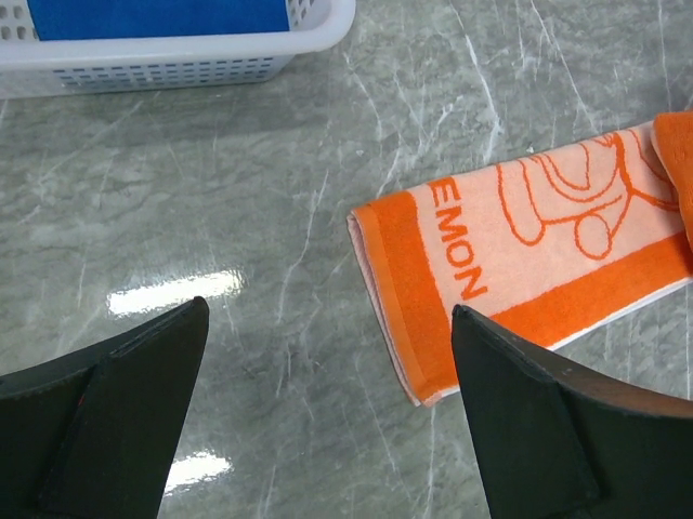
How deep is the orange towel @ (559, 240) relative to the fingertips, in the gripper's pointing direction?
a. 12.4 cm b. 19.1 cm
b
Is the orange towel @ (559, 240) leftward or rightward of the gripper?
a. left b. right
b
